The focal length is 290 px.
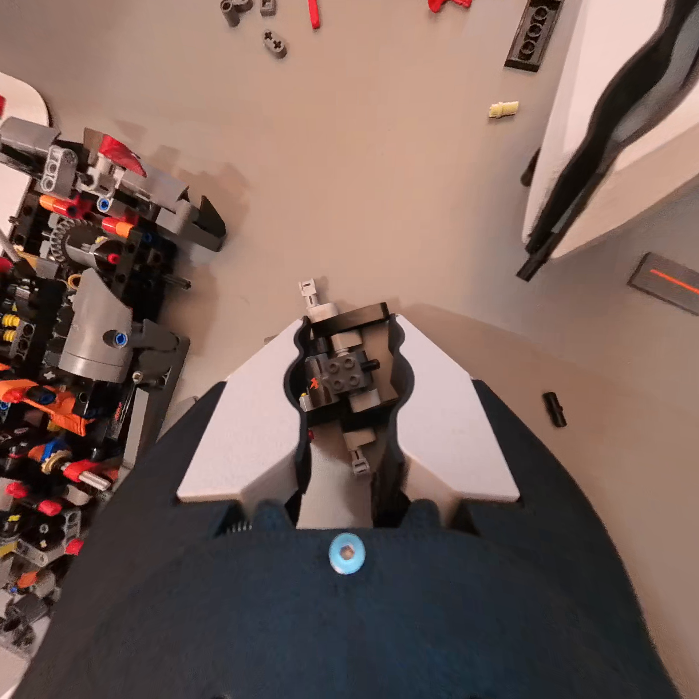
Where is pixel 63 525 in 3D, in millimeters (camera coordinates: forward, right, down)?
(161, -157, 96)

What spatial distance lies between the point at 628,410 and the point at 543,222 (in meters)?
0.108

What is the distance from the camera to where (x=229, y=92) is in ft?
0.549

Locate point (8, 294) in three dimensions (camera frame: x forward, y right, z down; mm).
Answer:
(150, -174, -28)

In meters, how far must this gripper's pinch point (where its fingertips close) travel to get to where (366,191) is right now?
0.069

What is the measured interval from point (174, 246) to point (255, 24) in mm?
132

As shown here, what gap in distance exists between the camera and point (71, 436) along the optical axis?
0.169 meters

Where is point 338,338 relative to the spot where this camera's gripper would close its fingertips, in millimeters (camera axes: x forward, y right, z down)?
(-8, -6, 10)

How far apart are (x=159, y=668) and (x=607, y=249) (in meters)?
0.198

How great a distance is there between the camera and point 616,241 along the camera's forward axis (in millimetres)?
138

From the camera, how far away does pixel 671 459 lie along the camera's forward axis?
13.4 cm

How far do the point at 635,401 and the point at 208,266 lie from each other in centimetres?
22.9

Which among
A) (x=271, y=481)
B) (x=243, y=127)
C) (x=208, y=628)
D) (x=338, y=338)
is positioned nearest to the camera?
(x=208, y=628)

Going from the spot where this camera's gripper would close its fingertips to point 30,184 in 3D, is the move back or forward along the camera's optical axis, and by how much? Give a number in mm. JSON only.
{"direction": "forward", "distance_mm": 35}

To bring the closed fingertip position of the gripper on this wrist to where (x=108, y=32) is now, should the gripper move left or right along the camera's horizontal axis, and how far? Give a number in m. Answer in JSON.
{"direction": "left", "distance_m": 0.147}

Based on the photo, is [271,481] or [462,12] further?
[462,12]

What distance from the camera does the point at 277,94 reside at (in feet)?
0.534

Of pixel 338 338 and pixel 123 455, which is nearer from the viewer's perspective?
pixel 338 338

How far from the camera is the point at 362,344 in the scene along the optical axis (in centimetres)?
15.5

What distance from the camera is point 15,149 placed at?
0.140 metres

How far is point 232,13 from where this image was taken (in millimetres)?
160

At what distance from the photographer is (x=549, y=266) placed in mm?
142

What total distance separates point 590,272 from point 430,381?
111mm

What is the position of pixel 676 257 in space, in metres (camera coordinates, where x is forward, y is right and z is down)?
(0.134, 0.149, -0.042)

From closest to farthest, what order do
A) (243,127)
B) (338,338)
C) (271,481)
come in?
1. (271,481)
2. (338,338)
3. (243,127)

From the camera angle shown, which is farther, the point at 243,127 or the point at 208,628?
the point at 243,127

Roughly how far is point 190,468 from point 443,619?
0.057 metres
